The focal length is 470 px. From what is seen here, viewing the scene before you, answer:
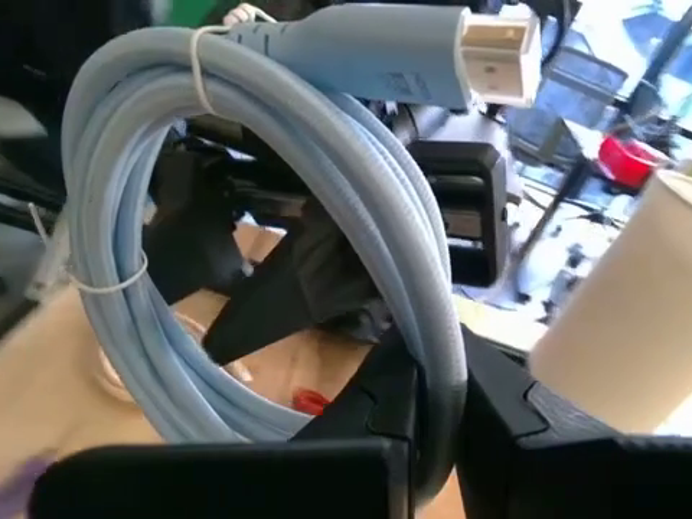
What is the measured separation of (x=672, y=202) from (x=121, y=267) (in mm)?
421

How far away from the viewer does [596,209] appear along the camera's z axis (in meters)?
3.309

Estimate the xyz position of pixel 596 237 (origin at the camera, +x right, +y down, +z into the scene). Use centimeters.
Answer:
(176.9, -15.8, 314.4)

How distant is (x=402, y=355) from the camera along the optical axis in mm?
84

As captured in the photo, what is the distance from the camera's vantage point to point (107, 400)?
20.89 inches

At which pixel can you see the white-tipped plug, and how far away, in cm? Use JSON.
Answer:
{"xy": [496, 52], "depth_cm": 7.3}

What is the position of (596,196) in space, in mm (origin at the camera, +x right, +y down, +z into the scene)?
(1862, -467, 3309)

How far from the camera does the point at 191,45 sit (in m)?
0.083

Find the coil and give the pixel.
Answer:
[296, 189]

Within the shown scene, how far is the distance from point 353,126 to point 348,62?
0.041ft

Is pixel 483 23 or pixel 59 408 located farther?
pixel 59 408

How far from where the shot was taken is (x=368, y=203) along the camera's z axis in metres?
0.077

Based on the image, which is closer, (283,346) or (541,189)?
(283,346)

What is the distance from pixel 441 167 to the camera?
0.156 metres

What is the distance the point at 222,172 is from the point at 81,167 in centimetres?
11.4

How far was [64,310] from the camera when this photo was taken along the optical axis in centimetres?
60.3

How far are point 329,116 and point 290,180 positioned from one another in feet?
0.441

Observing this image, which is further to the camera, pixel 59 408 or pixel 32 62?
pixel 32 62

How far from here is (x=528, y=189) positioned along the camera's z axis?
3.340 m
